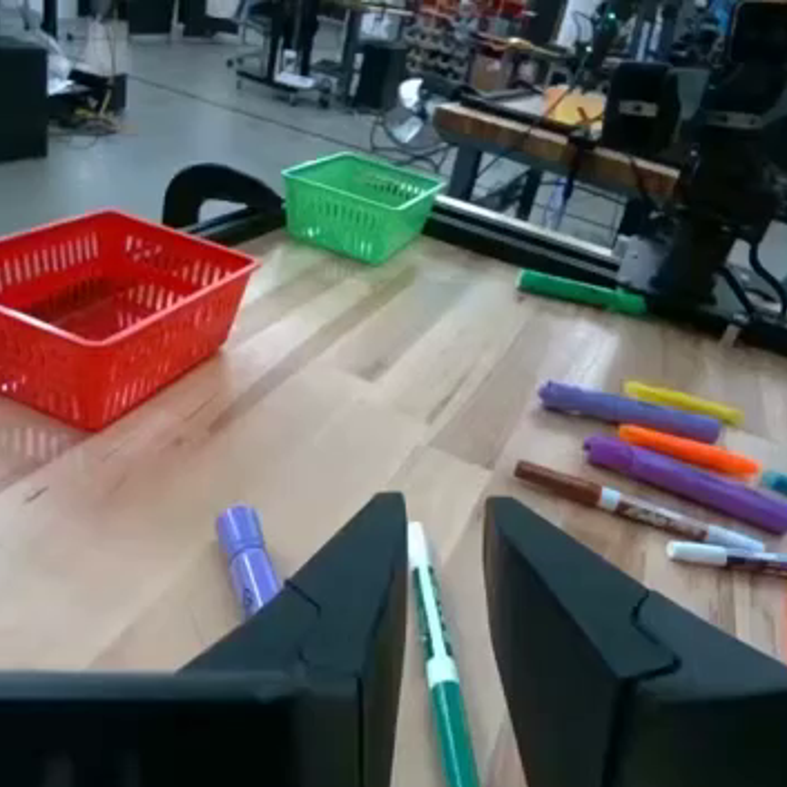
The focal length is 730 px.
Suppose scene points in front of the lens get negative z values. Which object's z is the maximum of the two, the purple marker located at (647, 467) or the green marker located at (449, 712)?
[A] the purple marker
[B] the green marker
[B] the green marker
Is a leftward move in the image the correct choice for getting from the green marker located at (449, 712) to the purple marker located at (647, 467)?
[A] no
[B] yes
[A] no
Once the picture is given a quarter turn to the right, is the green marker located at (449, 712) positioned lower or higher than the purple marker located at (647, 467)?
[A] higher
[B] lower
[A] higher
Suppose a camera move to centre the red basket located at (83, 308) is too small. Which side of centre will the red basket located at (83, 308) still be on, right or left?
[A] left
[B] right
[A] left
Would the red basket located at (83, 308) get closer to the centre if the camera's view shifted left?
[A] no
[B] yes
[B] yes
